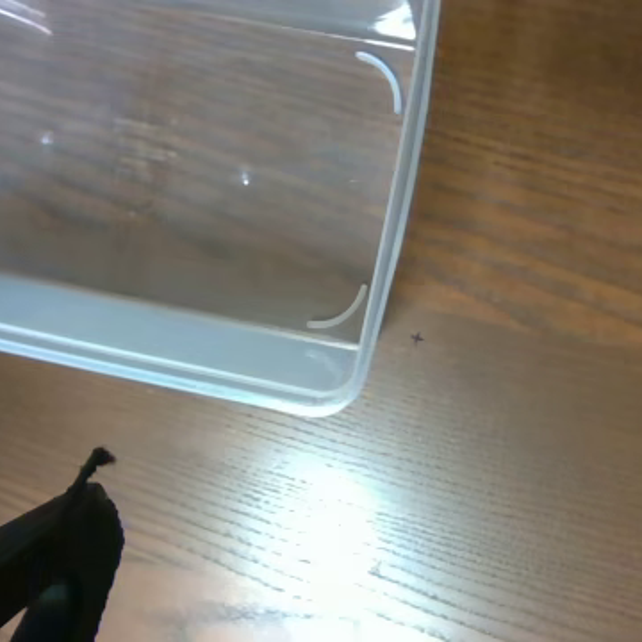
Looking at this photo, what's the depth of the container at pixel x=120, y=168, in m? Leave out the unit.
Answer:
0.32
Does the container at pixel x=120, y=168 appear on the left or right relative to the tool tip?
Answer:
left
